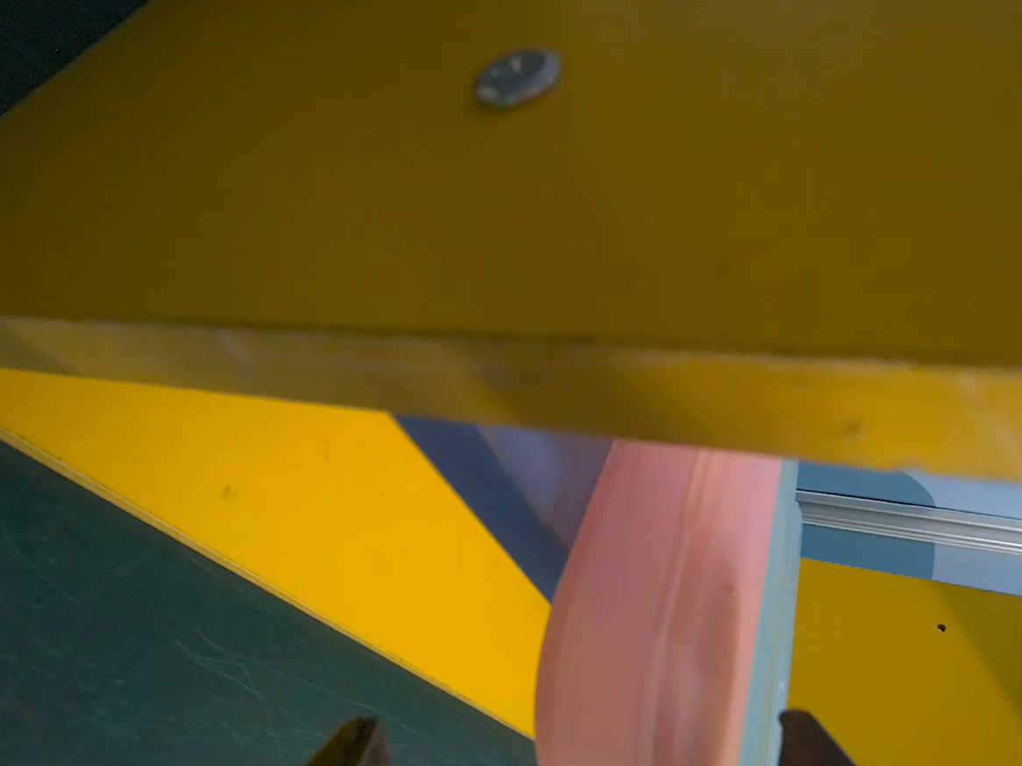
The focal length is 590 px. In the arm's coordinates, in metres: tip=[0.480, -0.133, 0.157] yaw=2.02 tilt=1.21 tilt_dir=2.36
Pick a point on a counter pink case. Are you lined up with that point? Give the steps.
Counter pink case: at (663, 710)
Where the gripper would land if lowered straight down: (585, 724)
Gap right in the picture ≈ -0.008 m (measured parallel to the ground, though from here the point appears right of the landing spot)
Gap up in the picture ≈ 0.013 m
Picture right, in the arm's axes = (cos(yaw), sin(yaw)) = (cos(2.02), sin(2.02)) = (-0.434, 0.901)
Picture up, in the arm's axes = (-sin(yaw), cos(yaw)) = (-0.901, -0.434)
Move = gap right × picture right + gap up × picture up = -0.008 × (-0.434, 0.901) + 0.013 × (-0.901, -0.434) = (-0.008, -0.013) m
New position = tip + move = (0.480, -0.133) + (-0.008, -0.013) = (0.472, -0.146) m
Distance to move = √((-0.008)² + (-0.013)²) = 0.015 m
Lined up (within 0.02 m)? 0.015 < 0.02, so yes
